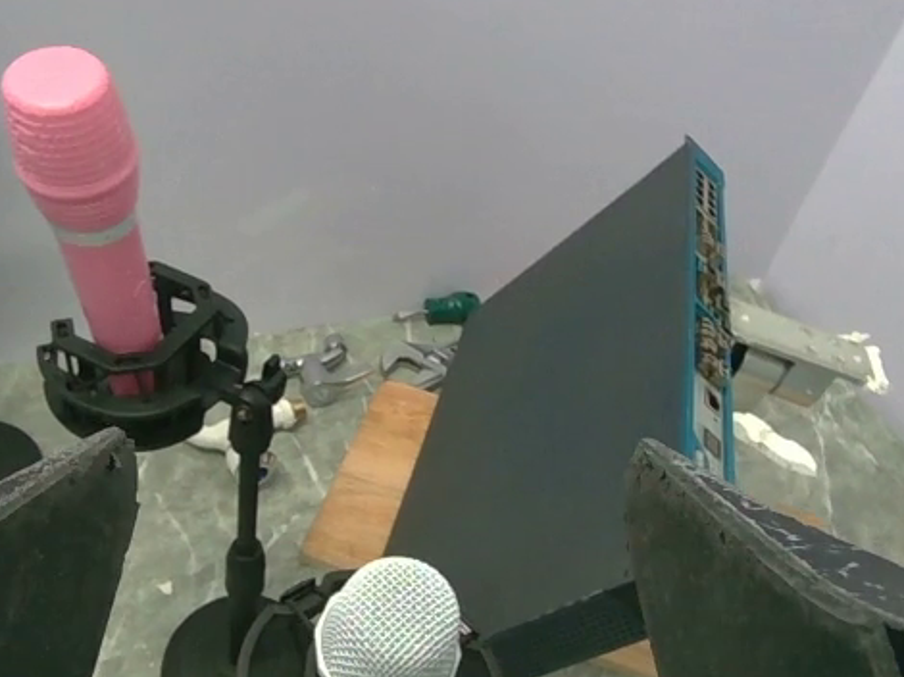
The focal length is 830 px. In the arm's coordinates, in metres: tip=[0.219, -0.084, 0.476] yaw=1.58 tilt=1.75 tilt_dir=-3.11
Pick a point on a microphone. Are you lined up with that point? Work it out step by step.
Microphone: at (72, 137)
Going straight down, the gripper lands: below the image
Gap right in the image ≈ -0.109 m
Gap up in the image ≈ 0.167 m
Image right, in the arm's axes = (cos(yaw), sin(yaw)) = (cos(1.58), sin(1.58)) = (-0.009, 1.000)
Image up, in the arm's axes = (-sin(yaw), cos(yaw)) = (-1.000, -0.009)
Move = gap right × image right + gap up × image up = -0.109 × (-0.009, 1.000) + 0.167 × (-1.000, -0.009) = (-0.166, -0.111) m
Target = tip + move = (0.219, -0.084) + (-0.166, -0.111) = (0.053, -0.195) m
Length of the move = √((-0.166)² + (-0.111)²) = 0.200 m
Lined up (within 0.02 m)? 0.200 ≥ 0.02, so no
